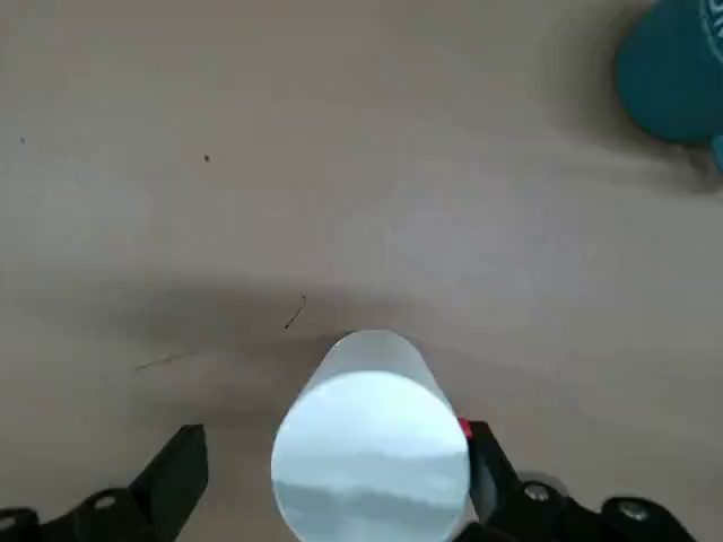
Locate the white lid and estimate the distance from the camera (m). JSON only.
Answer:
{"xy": [371, 446], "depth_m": 0.122}

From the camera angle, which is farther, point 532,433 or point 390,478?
point 532,433

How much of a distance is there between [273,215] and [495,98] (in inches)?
5.28

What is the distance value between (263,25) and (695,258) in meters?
0.263

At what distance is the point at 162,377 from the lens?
0.774ft

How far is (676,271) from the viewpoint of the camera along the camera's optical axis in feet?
0.755

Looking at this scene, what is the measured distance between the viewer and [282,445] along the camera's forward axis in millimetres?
124

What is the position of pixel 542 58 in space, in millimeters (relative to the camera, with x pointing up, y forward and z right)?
(115, 233, 96)

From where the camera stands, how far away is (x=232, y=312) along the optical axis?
0.236 meters

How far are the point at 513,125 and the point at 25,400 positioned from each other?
304 mm

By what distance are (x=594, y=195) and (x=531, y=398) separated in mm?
113

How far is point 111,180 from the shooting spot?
0.238 meters

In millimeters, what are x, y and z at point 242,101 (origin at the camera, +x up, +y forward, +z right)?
(93, 236, -65)

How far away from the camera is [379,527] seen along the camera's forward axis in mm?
123

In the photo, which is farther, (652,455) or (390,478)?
(652,455)

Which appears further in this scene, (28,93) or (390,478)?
(28,93)

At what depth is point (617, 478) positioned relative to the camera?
0.754 feet

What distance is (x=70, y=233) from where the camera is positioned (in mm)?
238
